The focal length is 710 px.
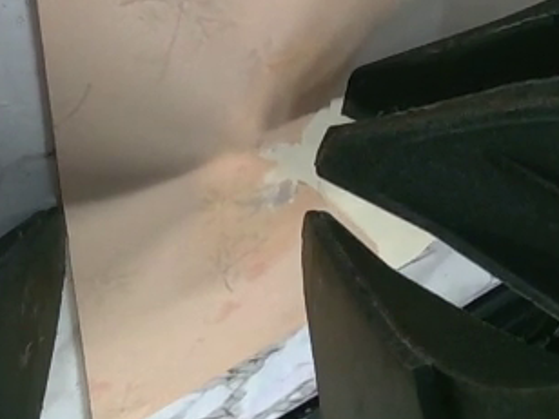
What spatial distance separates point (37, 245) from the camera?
0.405ft

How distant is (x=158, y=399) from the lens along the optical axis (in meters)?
0.219

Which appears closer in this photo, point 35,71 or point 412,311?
point 412,311

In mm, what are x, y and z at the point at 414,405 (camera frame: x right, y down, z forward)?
(12, 18, 70)

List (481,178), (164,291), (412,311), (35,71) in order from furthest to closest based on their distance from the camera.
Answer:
(164,291) > (481,178) > (35,71) > (412,311)

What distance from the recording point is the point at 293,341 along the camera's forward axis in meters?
0.253

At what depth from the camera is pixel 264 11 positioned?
5.91 inches

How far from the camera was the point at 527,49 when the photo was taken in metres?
0.163

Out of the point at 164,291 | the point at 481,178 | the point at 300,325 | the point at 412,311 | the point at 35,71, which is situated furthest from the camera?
the point at 300,325

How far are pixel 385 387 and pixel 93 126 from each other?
8.4 cm

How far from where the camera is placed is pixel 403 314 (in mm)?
93

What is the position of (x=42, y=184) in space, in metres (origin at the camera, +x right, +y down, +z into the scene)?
(-0.048, -0.005, 0.141)

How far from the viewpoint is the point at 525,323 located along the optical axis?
1.267ft

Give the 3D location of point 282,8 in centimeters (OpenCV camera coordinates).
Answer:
(0.1, -4.4, 15.2)

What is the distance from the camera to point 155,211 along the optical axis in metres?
0.166

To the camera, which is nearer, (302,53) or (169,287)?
(302,53)

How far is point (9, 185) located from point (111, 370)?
7.6 centimetres

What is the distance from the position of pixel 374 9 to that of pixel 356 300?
0.096m

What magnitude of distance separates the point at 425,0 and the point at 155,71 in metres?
0.080

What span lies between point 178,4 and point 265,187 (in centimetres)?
6.5

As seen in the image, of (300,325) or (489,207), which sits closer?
(489,207)

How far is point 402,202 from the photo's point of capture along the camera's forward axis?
0.525 ft
